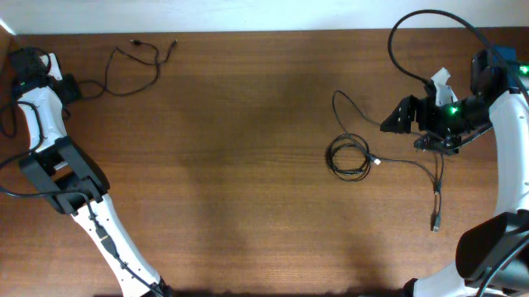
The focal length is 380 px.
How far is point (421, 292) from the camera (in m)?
0.653
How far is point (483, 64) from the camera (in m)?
0.615
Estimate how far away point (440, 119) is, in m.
0.649
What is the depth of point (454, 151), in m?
0.707
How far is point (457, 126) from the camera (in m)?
0.629
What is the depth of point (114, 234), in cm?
67.7
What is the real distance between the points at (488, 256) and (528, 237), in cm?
4.9
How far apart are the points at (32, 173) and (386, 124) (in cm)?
63.0
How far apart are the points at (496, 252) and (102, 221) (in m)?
0.605
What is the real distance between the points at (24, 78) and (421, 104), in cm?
80.2
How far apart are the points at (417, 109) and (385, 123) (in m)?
0.068
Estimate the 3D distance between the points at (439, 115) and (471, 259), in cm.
26.7
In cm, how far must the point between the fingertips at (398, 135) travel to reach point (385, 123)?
5.3
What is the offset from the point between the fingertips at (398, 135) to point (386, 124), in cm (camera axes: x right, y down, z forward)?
-3.6, -2.1, -3.4
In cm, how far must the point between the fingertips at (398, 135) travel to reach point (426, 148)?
5.8
